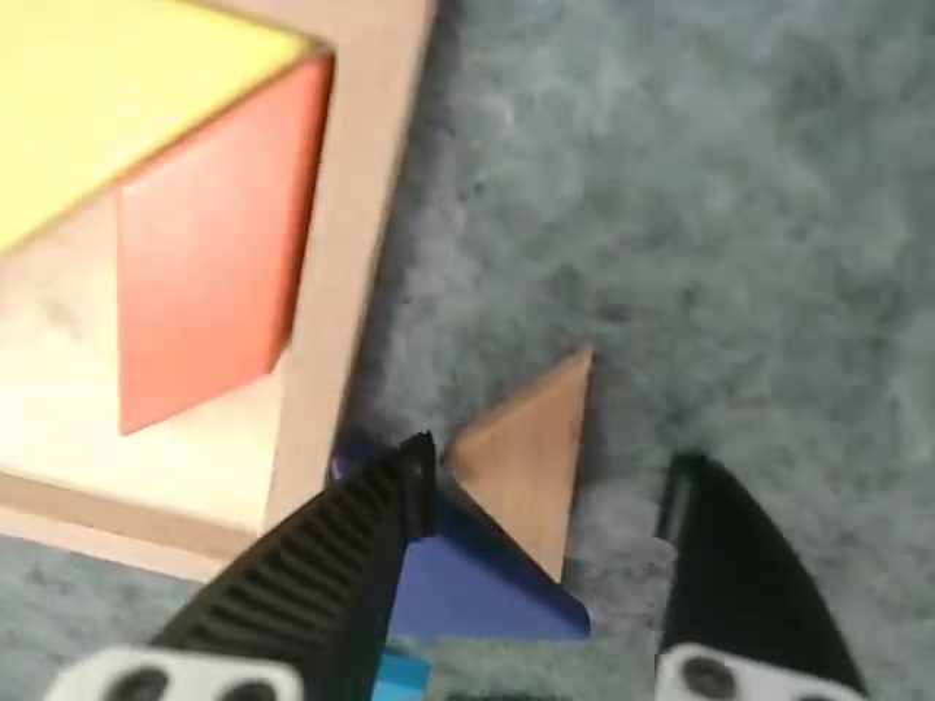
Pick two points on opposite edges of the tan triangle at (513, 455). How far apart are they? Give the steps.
Physical span ~ 2.2 cm
Endpoints: (451, 447), (575, 464)
Apparent span = sqrt((575 - 451)**2 + (464 - 447)**2) = 125 px
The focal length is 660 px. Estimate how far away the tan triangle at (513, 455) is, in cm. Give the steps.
Distance = focal length * physical span / apparent span = 660 * 2.2 / 125 = 11.6 cm
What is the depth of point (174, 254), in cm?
10.1
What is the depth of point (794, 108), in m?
0.087
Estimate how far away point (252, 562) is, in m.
0.091
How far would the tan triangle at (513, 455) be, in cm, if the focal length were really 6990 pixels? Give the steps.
Distance = focal length * physical span / apparent span = 6990 * 2.2 / 125 = 123.0 cm
